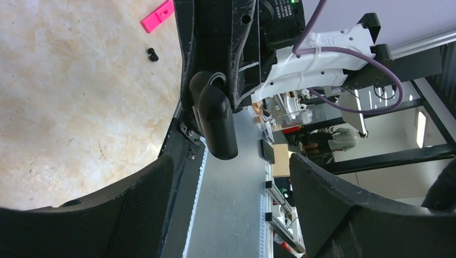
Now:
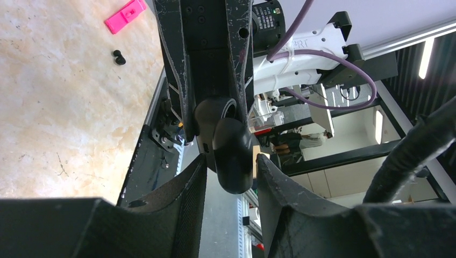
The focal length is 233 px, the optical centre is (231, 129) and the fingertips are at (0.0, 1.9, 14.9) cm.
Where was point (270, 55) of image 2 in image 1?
[294, 47]
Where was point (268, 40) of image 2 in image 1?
[286, 29]
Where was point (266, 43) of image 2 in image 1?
[286, 31]
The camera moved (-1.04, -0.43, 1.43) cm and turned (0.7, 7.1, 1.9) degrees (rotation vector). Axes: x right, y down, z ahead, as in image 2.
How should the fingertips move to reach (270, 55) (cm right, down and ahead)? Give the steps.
Match in image 1: (294, 47)
Lens distortion: small
With the camera's turn undone = (294, 47) rotated by (-0.7, -7.1, -1.9) degrees = (261, 51)
Disparity in x = 261 - 270 = -9 px, too small to triangulate
Depth ≈ 31.8 cm
Right of the camera = (x - centre x) × depth / focal length = (270 - 231) × 31.8 / 233 = 5.3 cm
Down from the camera = (y - centre y) × depth / focal length = (55 - 129) × 31.8 / 233 = -10.1 cm
From the fingertips = (right, down, depth) - fingertips = (5.3, -10.1, 31.8) - (0.0, 1.9, 14.9) = (5.3, -12.0, 16.9) cm
Between the fingers? no
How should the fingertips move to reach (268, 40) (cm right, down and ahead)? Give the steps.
Match in image 1: (286, 29)
Lens distortion: too large to triangulate
Depth ≈ 27.9 cm
Right of the camera = (x - centre x) × depth / focal length = (268 - 231) × 27.9 / 233 = 4.4 cm
Down from the camera = (y - centre y) × depth / focal length = (40 - 129) × 27.9 / 233 = -10.7 cm
From the fingertips = (right, down, depth) - fingertips = (4.4, -10.7, 27.9) - (0.0, 1.9, 14.9) = (4.4, -12.6, 13.0) cm
Between the fingers? no
